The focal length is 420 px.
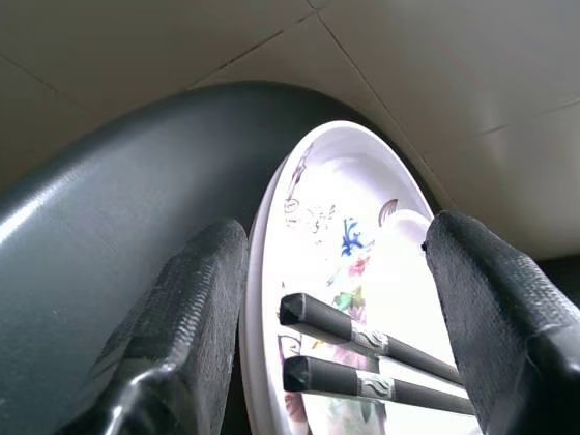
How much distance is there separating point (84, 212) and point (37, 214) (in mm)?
13

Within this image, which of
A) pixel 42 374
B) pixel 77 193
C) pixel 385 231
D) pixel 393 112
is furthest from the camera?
pixel 393 112

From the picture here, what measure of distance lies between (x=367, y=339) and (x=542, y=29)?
0.28 metres

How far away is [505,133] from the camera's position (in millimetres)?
388

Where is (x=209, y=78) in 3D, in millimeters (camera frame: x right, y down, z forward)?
(-67, -116, 348)

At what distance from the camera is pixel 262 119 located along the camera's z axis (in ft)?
0.68

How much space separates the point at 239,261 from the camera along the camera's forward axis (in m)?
0.10

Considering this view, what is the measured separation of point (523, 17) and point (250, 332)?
0.29 meters

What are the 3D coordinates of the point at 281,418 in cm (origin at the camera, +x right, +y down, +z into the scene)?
(-0.2, 5.7, 12.1)

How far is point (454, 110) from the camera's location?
1.194 ft

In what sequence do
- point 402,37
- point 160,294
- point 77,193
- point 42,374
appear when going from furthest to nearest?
point 402,37
point 77,193
point 42,374
point 160,294

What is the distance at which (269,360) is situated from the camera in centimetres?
12.4

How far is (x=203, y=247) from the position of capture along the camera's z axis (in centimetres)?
8.4

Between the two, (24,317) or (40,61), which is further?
(40,61)

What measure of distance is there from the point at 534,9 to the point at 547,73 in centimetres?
6.6

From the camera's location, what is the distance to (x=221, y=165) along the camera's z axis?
17.9 cm

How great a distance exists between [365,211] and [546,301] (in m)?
0.20

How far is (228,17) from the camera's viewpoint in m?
0.30

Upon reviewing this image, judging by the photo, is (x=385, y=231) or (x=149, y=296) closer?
(x=149, y=296)

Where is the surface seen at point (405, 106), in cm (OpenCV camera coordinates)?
(10.1, -9.8, 36.2)

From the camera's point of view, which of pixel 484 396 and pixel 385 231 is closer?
pixel 484 396

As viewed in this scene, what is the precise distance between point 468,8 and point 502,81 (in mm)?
82

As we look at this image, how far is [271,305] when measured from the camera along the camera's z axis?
13.3 centimetres
